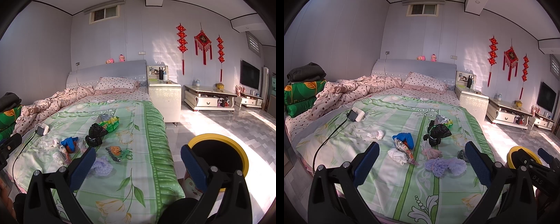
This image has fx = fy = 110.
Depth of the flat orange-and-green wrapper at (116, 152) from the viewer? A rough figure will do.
About 34 cm from the camera.
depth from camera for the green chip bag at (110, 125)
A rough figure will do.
That's 50 cm.
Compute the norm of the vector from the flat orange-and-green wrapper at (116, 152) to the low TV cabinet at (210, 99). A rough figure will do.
Looks like 219 cm.
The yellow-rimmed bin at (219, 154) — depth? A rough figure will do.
35 cm from the camera.
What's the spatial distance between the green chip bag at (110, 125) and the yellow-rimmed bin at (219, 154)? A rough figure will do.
53 cm
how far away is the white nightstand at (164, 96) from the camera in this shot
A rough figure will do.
I'd say 137 cm.
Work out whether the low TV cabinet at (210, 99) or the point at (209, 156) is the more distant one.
The low TV cabinet at (210, 99), it's more distant.
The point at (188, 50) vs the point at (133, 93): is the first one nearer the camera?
No
